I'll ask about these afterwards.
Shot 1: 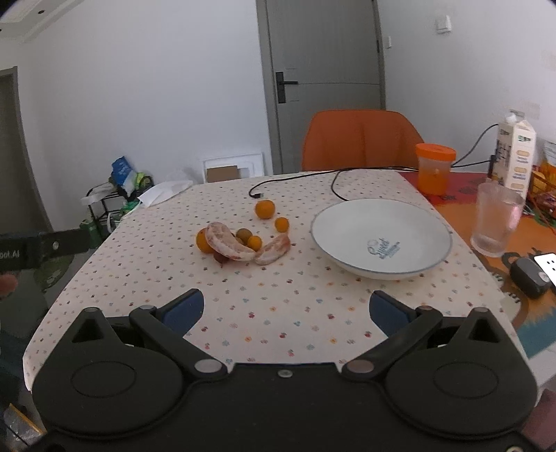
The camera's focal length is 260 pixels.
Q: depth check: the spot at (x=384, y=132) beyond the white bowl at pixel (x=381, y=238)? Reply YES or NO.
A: YES
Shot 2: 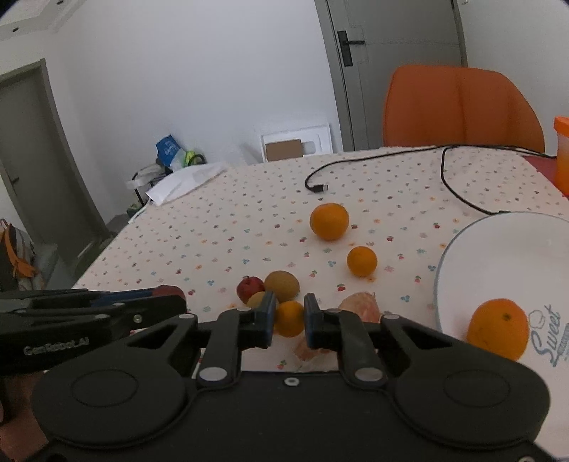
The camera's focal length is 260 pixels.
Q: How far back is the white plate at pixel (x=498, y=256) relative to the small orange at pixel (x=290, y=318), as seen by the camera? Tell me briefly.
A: Approximately 41 mm.
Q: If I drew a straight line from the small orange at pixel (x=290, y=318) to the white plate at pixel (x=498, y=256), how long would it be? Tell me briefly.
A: The distance is about 173 mm.
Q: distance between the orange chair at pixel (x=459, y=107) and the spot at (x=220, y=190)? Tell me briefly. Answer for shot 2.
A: It's about 633 mm.
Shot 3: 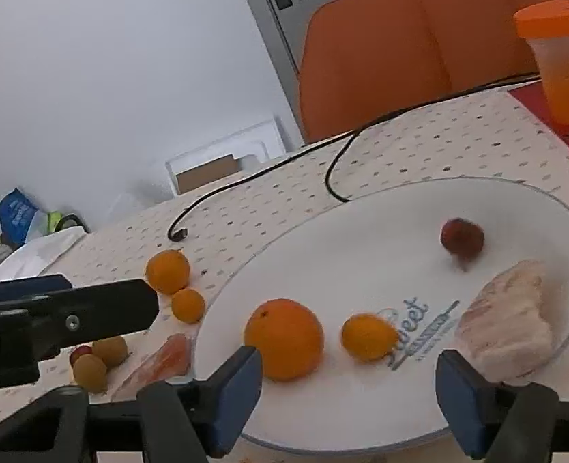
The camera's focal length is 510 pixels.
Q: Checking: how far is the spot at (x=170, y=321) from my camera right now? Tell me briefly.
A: Roughly 379 mm from the viewpoint.
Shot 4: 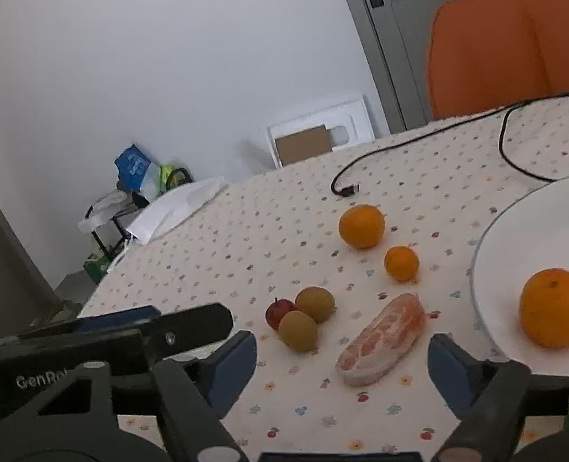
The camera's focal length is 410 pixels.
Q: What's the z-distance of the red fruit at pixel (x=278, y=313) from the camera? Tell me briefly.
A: 288 mm from the camera.
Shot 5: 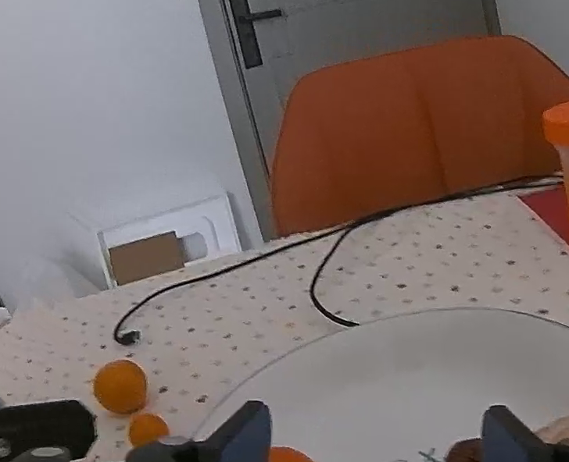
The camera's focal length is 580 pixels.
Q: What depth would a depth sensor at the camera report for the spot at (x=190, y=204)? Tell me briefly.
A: 1857 mm from the camera.
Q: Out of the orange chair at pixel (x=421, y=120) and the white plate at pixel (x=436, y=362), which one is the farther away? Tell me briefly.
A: That would be the orange chair.
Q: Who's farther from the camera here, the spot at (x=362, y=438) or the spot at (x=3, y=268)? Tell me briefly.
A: My answer is the spot at (x=3, y=268).
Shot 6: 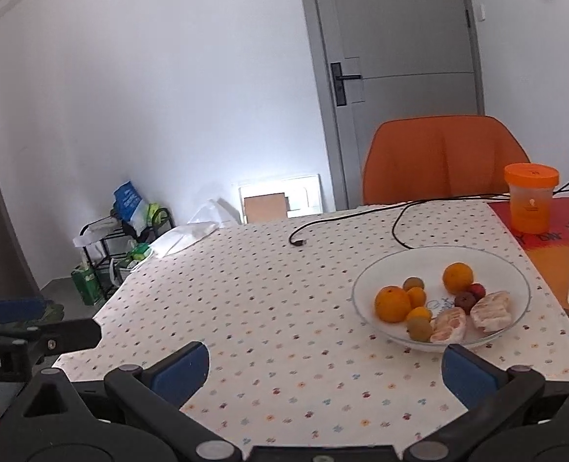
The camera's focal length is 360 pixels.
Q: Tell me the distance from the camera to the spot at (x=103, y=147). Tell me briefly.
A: Looks like 2117 mm.
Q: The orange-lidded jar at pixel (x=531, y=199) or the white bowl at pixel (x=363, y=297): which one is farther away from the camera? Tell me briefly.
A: The orange-lidded jar.
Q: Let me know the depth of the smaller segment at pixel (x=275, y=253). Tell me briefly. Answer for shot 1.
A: Looks like 369 mm.
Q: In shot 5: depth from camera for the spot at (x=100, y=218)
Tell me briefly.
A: Maybe 1876 mm.
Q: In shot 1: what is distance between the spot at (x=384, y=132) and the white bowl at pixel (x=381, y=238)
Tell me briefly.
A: My estimate is 642 mm.
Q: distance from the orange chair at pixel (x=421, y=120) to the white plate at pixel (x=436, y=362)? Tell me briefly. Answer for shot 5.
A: My estimate is 570 mm.
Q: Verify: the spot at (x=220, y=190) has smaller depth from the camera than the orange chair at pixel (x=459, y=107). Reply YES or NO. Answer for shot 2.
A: YES
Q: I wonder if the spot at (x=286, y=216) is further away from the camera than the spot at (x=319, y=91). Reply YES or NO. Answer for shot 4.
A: NO
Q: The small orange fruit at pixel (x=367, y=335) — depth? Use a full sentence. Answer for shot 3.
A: The small orange fruit at pixel (x=367, y=335) sits about 242 mm away.
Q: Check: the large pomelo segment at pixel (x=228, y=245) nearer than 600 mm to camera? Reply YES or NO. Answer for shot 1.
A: YES
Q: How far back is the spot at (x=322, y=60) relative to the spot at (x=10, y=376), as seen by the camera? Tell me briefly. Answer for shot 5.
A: By about 1223 mm.
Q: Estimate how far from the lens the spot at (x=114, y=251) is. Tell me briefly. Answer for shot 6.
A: Roughly 2271 mm.
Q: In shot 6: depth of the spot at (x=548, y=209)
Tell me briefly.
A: About 503 mm from the camera.
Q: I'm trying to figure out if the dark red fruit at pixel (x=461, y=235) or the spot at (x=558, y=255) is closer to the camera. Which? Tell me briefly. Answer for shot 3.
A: The spot at (x=558, y=255) is in front.
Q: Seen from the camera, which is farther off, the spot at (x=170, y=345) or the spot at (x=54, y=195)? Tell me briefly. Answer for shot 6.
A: The spot at (x=54, y=195) is more distant.
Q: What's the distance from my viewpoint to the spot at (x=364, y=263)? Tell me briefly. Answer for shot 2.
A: That's 205 mm.
